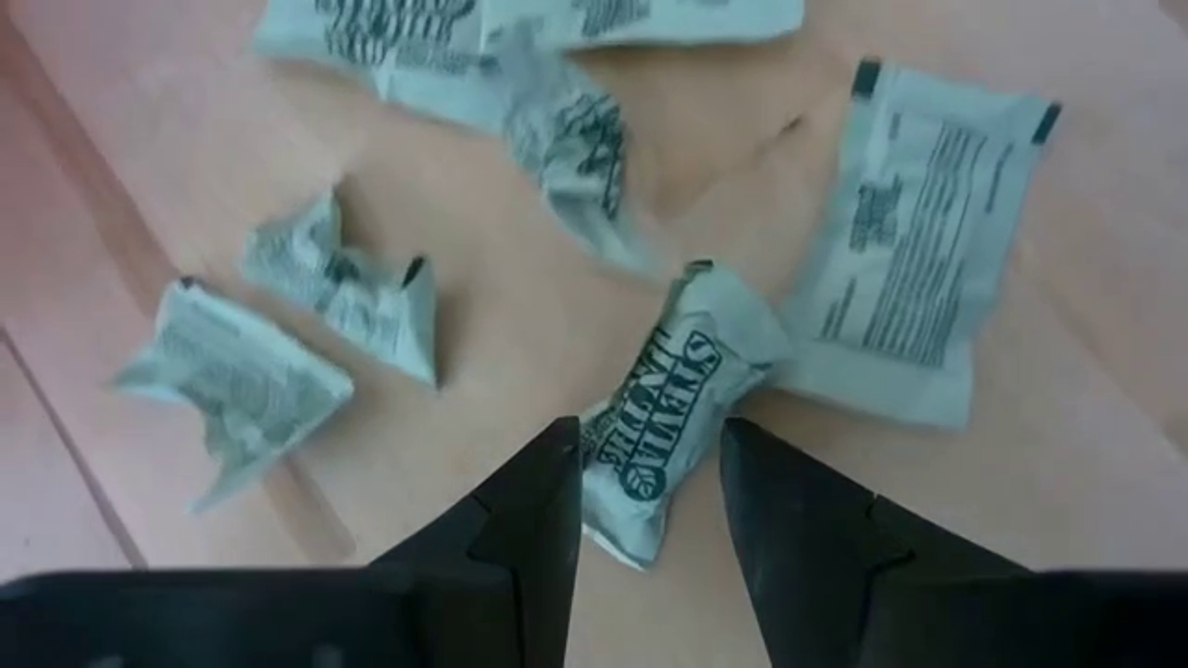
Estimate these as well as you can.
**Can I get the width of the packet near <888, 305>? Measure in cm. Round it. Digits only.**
3

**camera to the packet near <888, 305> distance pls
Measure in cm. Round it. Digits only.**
10

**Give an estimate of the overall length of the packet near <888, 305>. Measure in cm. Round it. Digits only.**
6

